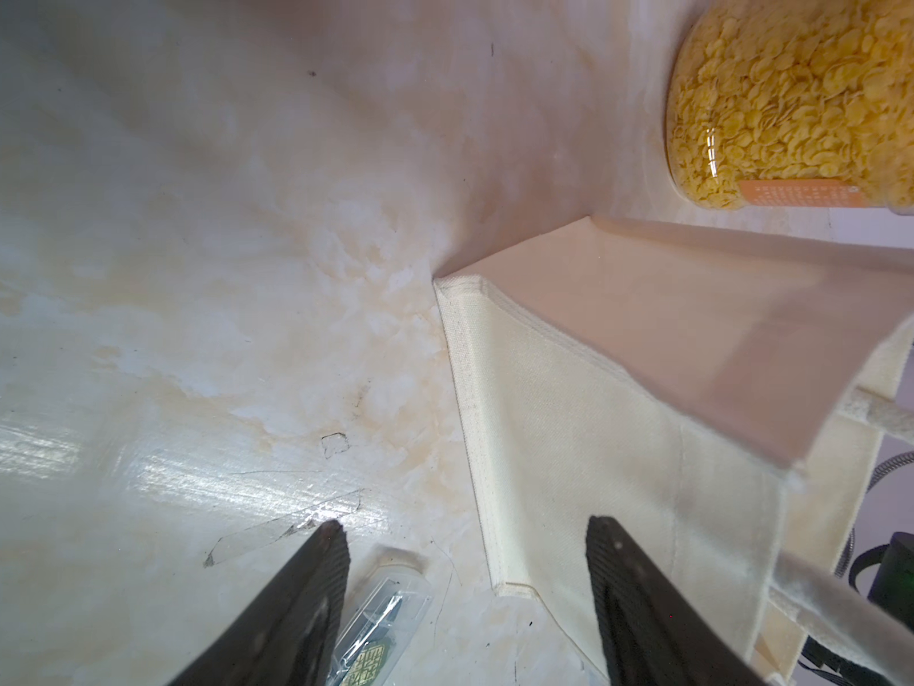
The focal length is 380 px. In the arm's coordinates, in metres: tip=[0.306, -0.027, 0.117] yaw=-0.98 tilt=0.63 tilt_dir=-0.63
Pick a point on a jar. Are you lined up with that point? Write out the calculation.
Jar: pixel (833, 103)
Spot straight below the gripper: (333, 395)
Gap right in the picture ~ 0.246 m
Gap up in the picture ~ 0.128 m
Picture right, in the arm's axes = (cos(yaw), sin(yaw)) = (cos(-0.98), sin(-0.98)) = (0.557, -0.830)
Picture up, in the arm's axes = (-sin(yaw), cos(yaw)) = (0.830, 0.557)
Move = gap right * picture right + gap up * picture up = 0.246 * (0.557, -0.830) + 0.128 * (0.830, 0.557) = (0.243, -0.133) m
Goal = tip + move = (0.306, -0.027) + (0.243, -0.133) = (0.549, -0.160) m
Distance to move = sqrt(0.243**2 + (-0.133)**2) = 0.277 m
Lined up (within 0.02 m)? 0.277 >= 0.02, so no
